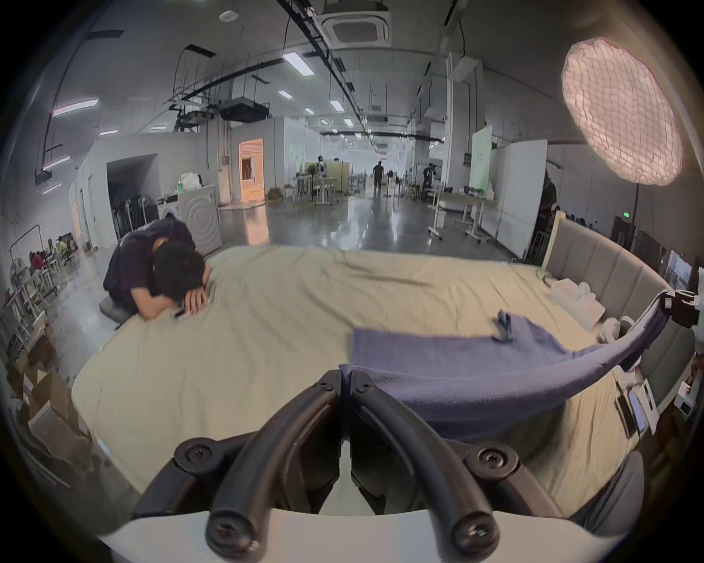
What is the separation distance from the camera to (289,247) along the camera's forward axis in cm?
107.8

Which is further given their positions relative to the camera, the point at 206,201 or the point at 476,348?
the point at 206,201

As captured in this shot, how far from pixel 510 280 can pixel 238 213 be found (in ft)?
18.937

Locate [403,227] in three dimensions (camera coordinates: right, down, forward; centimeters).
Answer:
(92.2, -97.3, 355.9)

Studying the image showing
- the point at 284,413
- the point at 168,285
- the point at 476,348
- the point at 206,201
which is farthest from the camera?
the point at 206,201

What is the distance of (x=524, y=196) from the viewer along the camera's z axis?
219.6 centimetres

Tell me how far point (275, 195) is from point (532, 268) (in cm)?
703.8

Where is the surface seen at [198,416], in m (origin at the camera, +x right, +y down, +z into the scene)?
(-0.296, 0.259, 0.274)

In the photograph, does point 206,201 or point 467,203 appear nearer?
point 206,201

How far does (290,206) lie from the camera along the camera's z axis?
5210 millimetres

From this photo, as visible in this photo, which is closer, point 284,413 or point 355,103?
point 284,413

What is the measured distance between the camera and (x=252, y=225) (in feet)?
12.129

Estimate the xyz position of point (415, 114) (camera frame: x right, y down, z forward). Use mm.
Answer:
(2208, -5862, 5531)

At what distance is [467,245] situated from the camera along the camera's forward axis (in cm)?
288.0

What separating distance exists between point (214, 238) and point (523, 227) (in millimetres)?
4253

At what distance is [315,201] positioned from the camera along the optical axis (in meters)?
5.700

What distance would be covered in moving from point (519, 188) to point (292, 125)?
6.915m

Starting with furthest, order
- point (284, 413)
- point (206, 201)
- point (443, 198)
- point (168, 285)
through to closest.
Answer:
1. point (443, 198)
2. point (206, 201)
3. point (168, 285)
4. point (284, 413)

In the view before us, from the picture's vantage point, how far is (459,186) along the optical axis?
4950mm

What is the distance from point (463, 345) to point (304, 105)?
8.265 m

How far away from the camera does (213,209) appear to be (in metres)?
2.138

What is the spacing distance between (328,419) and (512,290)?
959mm

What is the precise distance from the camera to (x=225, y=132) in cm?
518.2
